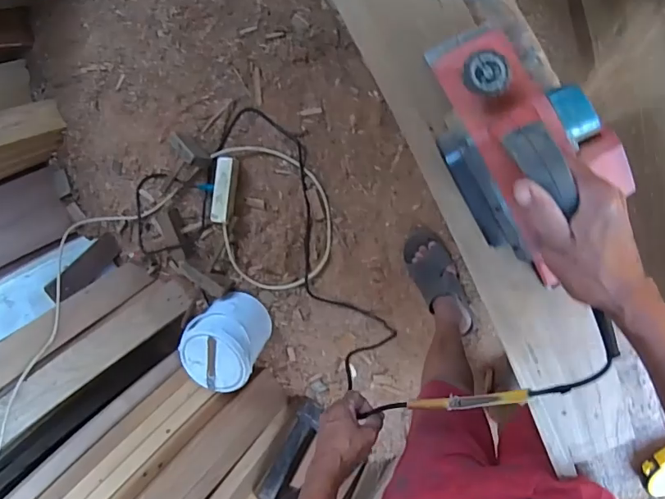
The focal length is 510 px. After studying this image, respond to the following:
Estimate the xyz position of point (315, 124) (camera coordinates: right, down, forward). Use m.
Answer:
(-0.045, -0.298, 1.187)

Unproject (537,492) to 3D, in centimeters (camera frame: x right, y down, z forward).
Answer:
(25.9, 31.0, 55.5)

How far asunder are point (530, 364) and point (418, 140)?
0.940 ft

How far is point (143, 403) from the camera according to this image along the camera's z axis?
3.710 feet

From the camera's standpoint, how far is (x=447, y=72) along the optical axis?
0.440 metres

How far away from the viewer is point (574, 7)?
2.654ft

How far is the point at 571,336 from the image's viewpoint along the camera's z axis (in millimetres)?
527

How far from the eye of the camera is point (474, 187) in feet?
1.458

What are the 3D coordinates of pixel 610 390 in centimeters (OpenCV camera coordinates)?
(34.1, 17.1, 54.0)

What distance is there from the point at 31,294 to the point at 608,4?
1488 millimetres

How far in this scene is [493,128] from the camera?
16.04 inches

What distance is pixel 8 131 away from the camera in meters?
1.181

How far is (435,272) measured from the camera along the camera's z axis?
3.801 feet

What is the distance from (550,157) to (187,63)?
1.114 meters

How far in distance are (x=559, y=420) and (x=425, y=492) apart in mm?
197

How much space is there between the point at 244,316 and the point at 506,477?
30.21 inches

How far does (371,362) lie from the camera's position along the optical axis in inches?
51.28
